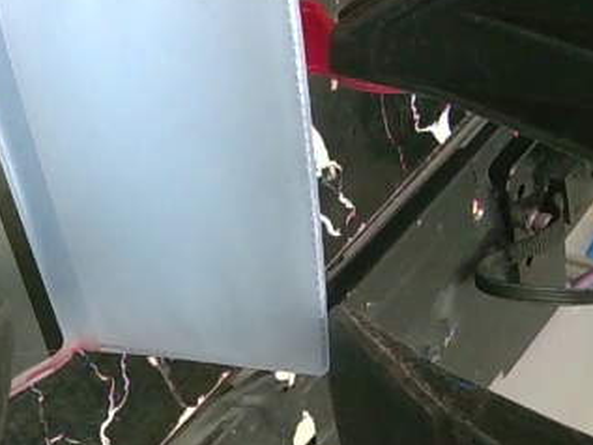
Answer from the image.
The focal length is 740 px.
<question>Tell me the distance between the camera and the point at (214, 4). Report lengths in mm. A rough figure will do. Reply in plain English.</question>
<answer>That's 117 mm.</answer>
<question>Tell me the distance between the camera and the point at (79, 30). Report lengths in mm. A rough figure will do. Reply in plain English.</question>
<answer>That's 126 mm.</answer>
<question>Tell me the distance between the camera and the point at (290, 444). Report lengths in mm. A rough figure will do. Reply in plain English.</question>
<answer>That's 260 mm.</answer>
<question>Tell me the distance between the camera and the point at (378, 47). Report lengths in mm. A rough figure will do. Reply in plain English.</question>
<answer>That's 182 mm.</answer>
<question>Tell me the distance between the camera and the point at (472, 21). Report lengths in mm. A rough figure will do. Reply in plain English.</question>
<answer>That's 168 mm.</answer>
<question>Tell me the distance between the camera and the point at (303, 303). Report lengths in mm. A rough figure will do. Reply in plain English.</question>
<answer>That's 139 mm.</answer>
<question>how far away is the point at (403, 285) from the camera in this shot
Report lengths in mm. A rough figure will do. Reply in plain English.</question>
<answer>It's roughly 290 mm from the lens.</answer>
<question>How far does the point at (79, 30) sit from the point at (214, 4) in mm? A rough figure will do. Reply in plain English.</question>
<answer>The distance is about 27 mm.</answer>
